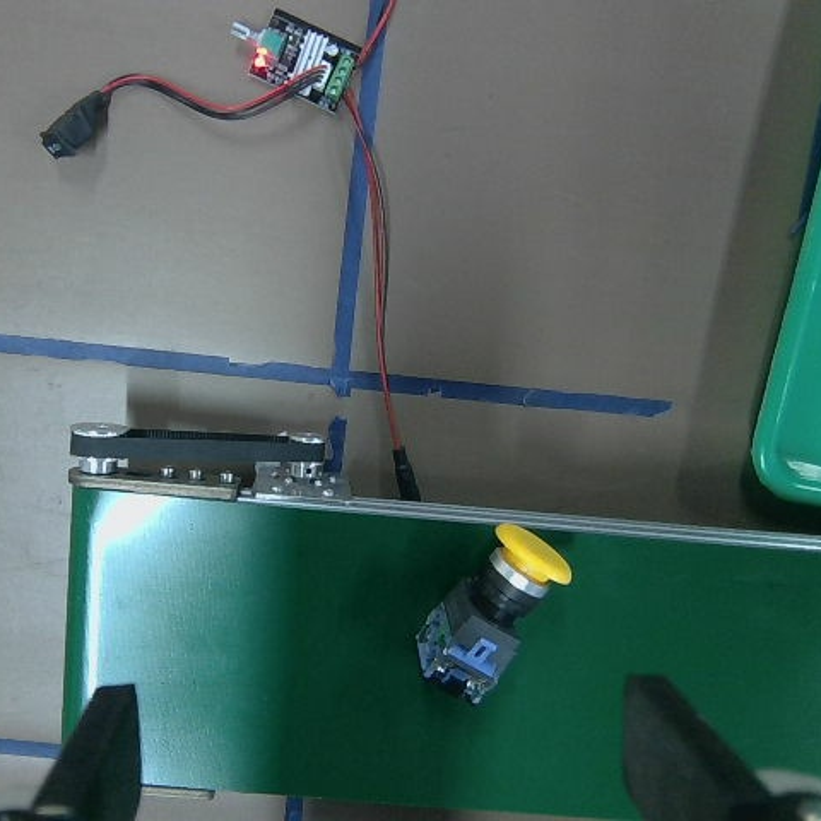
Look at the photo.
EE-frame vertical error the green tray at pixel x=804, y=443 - up 0.9 cm
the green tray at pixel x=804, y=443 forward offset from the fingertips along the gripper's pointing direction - 28.4 cm
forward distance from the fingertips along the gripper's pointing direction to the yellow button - 18.1 cm
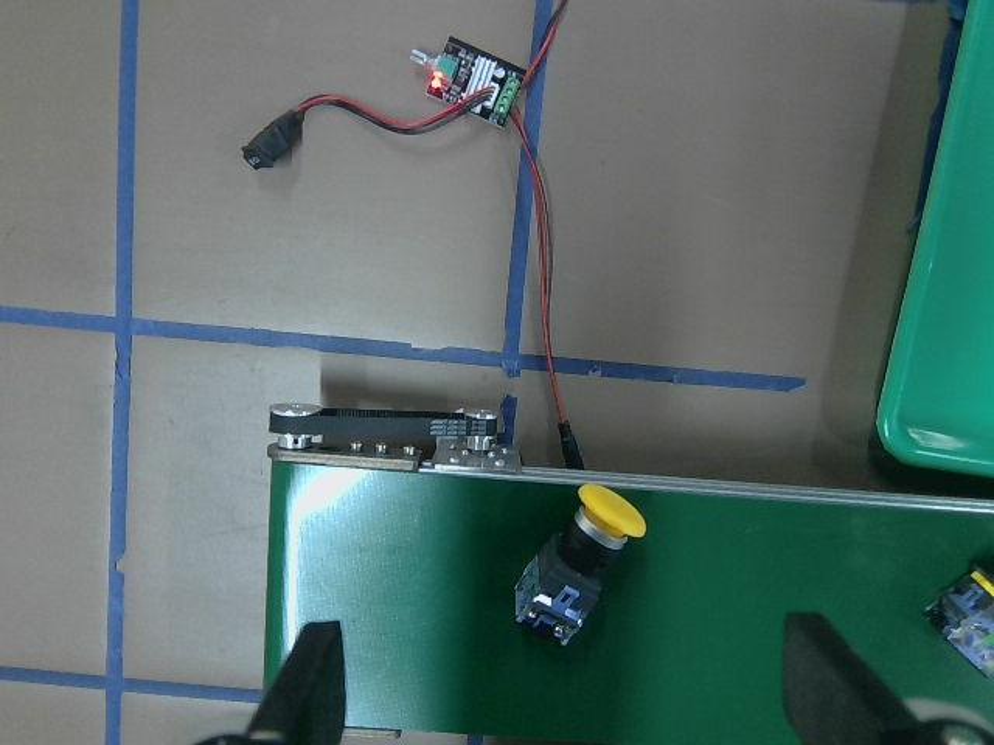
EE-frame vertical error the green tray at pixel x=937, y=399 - up 0.9 cm
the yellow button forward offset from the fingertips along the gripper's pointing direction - 19.3 cm
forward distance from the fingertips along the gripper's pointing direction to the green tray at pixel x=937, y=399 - 29.4 cm
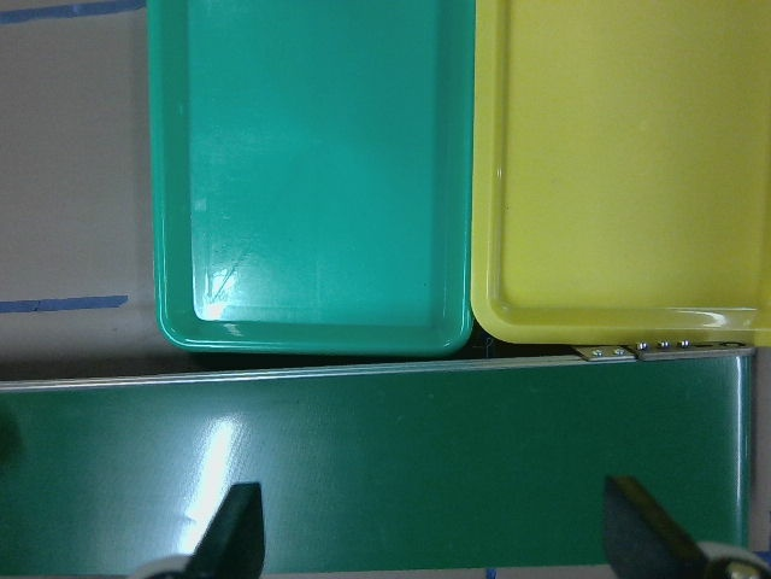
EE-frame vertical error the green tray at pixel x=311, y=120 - up 16.0 cm
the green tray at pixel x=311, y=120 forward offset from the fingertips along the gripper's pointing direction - 30.7 cm
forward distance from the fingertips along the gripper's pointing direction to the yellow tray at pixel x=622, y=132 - 29.4 cm
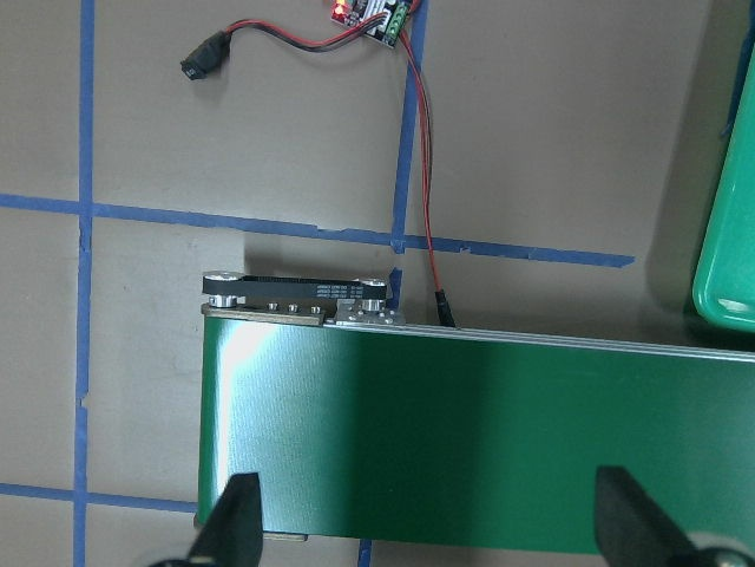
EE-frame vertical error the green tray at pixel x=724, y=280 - up 3.1 cm
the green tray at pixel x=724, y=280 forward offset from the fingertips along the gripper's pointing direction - 26.9 cm
